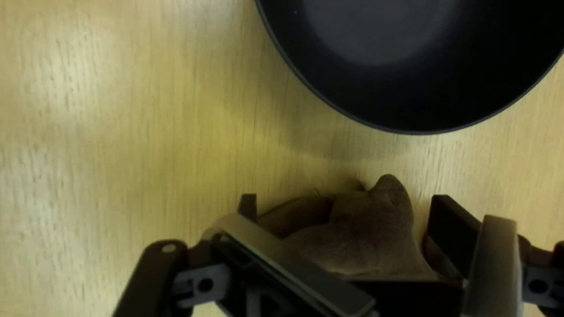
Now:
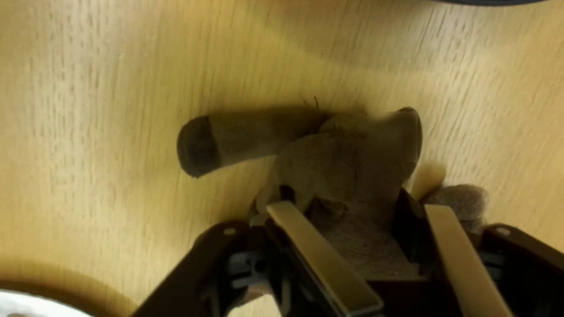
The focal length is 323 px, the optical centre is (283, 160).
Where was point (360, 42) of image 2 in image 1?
[352, 142]
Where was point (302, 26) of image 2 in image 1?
[307, 139]
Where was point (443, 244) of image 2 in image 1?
on the gripper
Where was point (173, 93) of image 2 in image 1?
[213, 206]
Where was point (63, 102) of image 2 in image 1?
[125, 229]
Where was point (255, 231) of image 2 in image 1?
on the gripper
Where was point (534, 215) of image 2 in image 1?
hidden
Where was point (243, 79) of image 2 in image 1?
[267, 185]
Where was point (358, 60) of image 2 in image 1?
[352, 155]
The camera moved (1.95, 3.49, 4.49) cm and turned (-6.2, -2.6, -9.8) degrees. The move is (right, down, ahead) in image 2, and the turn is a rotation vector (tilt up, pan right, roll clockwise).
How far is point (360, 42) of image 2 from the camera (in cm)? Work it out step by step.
In image 1: (352, 142)
Lens distortion: small
Without the rotation = (352, 142) rotated by (6.2, 2.6, 9.8) degrees = (373, 120)
Disparity in y = 120 - 42 = 78 px
Pixels from centre = 120 - 160 = -40 px
Depth = (focal length * move down - pixels from centre * move ahead) / disparity = (323 * 3.49 - (-40) * 4.49) / 78 = (1127.27 - (-179.6)) / 78 = 1306.87 / 78 = 16.8 cm
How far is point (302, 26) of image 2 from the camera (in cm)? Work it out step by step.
In image 1: (307, 139)
Lens distortion: small
Without the rotation = (307, 139) rotated by (6.2, 2.6, 9.8) degrees = (328, 109)
Disparity in y = 109 - 26 = 83 px
Pixels from centre = 109 - 160 = -51 px
Depth = (focal length * move down - pixels from centre * move ahead) / disparity = (323 * 3.49 - (-51) * 4.49) / 83 = (1127.27 - (-228.99)) / 83 = 1356.26 / 83 = 16.3 cm
